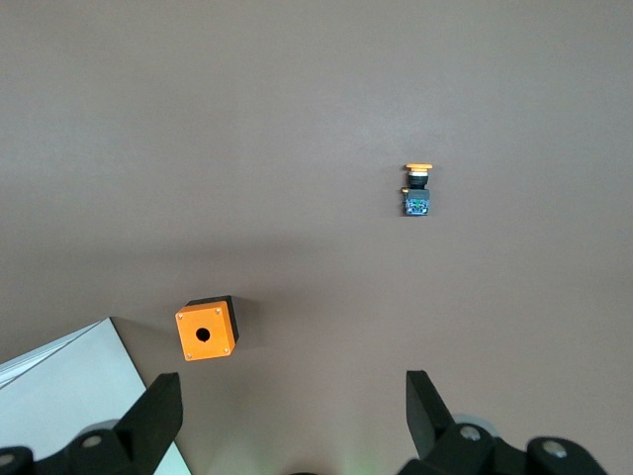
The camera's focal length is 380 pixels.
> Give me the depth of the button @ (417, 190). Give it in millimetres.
about 573 mm
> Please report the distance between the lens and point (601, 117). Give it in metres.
about 0.575 m
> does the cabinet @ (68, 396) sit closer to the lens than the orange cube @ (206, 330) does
yes
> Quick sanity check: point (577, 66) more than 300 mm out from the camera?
yes
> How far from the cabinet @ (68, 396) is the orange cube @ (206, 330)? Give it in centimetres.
about 18.9 cm
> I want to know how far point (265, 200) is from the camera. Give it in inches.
about 23.8 in
